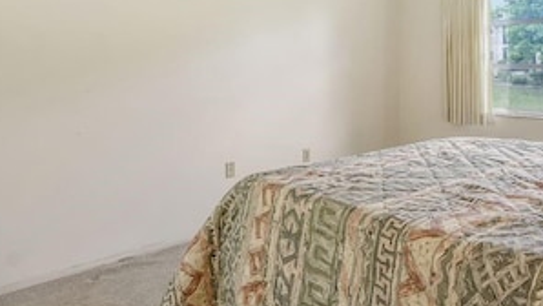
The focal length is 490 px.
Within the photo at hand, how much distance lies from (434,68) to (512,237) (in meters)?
3.45

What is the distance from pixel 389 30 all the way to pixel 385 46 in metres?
0.17

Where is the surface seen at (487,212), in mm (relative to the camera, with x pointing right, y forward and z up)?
(659, 1421, -179)

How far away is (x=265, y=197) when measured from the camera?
6.02 ft

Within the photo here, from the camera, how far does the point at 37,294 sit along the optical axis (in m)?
2.88

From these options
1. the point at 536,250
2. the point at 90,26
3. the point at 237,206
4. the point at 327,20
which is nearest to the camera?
the point at 536,250

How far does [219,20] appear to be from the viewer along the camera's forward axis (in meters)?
3.52

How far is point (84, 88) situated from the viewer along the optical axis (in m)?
3.07

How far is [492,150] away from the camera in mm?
2345

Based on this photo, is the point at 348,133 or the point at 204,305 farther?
the point at 348,133

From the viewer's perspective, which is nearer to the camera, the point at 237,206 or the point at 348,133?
the point at 237,206

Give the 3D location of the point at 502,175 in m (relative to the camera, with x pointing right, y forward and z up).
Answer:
(0.92, 1.84, -0.09)

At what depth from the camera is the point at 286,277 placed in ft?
5.58

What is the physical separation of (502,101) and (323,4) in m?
1.80

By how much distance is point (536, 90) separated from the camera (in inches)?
148

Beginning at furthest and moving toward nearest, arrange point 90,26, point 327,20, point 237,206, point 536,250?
point 327,20 > point 90,26 > point 237,206 > point 536,250

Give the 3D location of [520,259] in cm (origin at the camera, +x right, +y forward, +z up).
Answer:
(59, 111, -25)

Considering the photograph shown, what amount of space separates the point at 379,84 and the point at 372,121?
365 millimetres

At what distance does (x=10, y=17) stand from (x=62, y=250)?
52.3 inches

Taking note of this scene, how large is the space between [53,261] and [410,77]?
3.28m

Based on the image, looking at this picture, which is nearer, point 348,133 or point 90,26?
point 90,26

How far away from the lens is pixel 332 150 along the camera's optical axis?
14.3ft

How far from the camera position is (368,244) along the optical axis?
1.44 m
